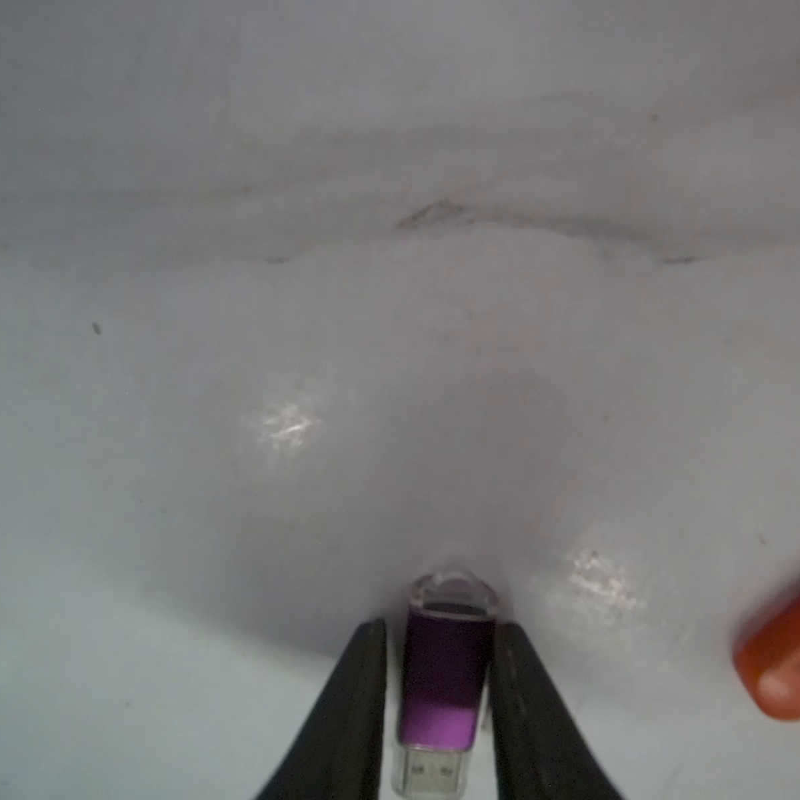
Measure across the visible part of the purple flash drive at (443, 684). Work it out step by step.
Real size ≈ 1.6 cm
Endpoints: (402, 680), (482, 689)
Size in the image = √((482 − 402)² + (689 − 680)²) = 81 px
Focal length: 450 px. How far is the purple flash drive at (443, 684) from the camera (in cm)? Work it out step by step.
Depth = focal length × real size ÷ size in the image = 450 × 1.6 ÷ 81 = 8.9 cm
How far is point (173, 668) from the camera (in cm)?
9.8
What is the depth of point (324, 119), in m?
0.068
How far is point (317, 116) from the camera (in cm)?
6.8
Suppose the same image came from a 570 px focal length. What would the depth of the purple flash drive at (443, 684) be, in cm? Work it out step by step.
Depth = focal length × real size ÷ size in the image = 570 × 1.6 ÷ 81 = 11.3 cm
